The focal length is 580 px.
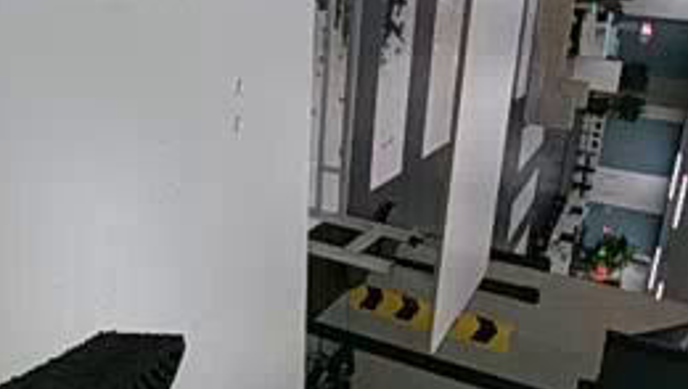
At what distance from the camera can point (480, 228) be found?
1.725 meters

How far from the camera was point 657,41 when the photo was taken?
11.142 meters

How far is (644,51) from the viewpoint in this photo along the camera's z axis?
11.307m

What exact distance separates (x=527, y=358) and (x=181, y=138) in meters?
2.465

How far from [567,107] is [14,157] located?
6.589 metres

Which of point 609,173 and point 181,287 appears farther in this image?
point 609,173

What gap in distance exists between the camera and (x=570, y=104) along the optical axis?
20.583ft

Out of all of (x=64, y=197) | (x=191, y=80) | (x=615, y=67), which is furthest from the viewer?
(x=615, y=67)

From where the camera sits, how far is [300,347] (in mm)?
792

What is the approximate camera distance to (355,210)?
8.865 ft

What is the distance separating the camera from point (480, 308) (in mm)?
2849

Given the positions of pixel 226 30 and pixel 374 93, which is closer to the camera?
pixel 226 30

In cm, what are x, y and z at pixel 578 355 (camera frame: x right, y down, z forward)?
(105.8, 72.9, 253.5)

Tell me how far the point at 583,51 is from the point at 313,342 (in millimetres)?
7245

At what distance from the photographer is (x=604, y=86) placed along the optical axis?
9.271m

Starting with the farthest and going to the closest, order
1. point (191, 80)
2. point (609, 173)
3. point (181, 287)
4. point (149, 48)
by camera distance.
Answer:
point (609, 173) > point (181, 287) > point (191, 80) > point (149, 48)

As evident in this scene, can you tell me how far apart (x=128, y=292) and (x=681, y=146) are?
43.525ft

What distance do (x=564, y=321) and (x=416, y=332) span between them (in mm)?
725

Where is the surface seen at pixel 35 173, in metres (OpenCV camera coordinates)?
(-0.199, -0.015, 0.394)

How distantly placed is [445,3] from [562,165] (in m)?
8.491

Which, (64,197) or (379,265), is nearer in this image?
(64,197)

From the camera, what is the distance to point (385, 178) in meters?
2.961

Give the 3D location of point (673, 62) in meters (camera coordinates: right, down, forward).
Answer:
(6.873, -2.754, 11.162)
